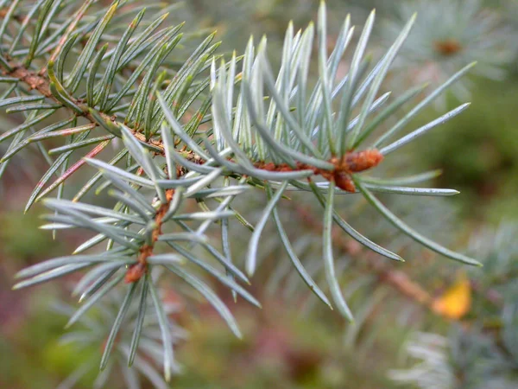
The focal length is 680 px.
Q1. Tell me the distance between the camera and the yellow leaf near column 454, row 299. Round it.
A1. 7 inches

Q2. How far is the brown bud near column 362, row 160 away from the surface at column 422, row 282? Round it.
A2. 4 inches

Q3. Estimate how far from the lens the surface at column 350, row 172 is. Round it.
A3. 3 inches

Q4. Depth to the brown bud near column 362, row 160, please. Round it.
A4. 3 inches

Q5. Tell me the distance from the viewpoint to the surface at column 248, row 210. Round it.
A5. 7 inches

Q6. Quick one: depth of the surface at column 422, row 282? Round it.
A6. 7 inches

